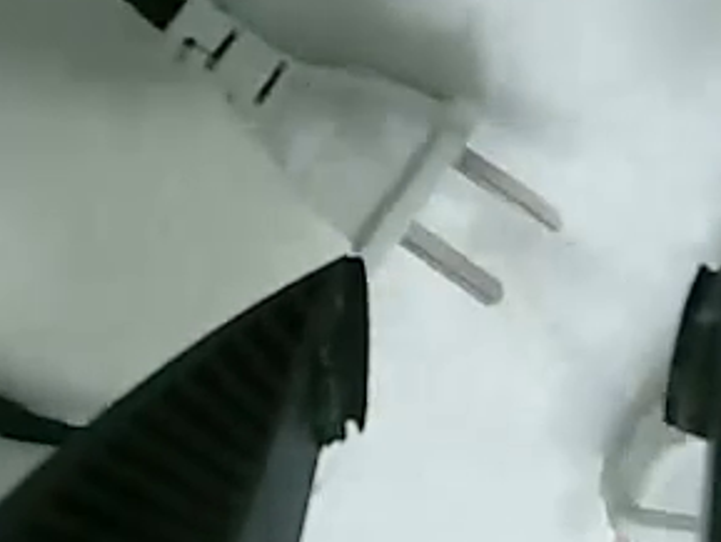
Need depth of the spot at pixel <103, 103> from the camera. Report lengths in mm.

155 millimeters

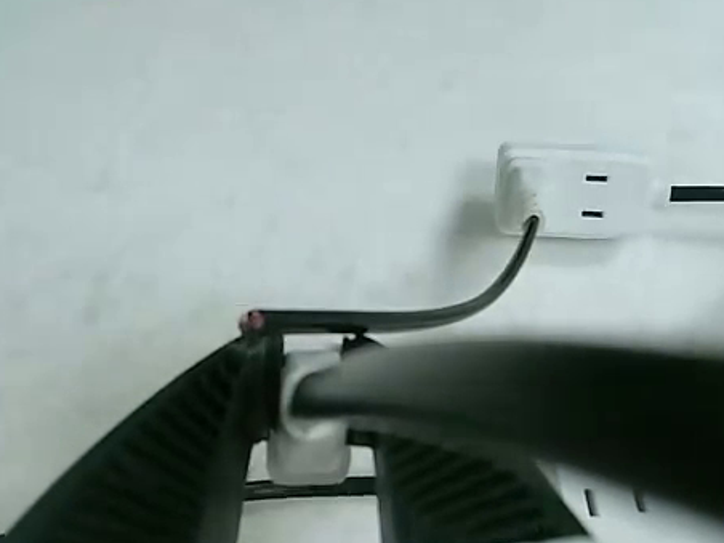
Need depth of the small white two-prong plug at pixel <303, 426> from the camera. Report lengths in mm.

118 millimeters

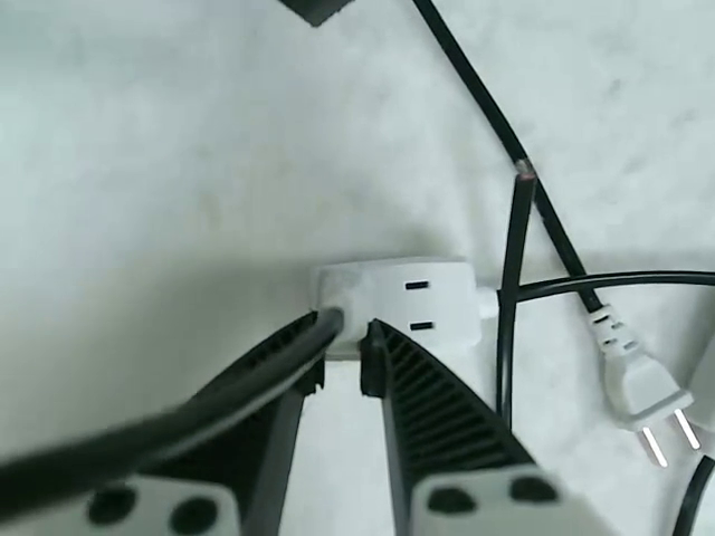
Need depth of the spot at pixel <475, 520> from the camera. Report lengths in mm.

70 millimeters

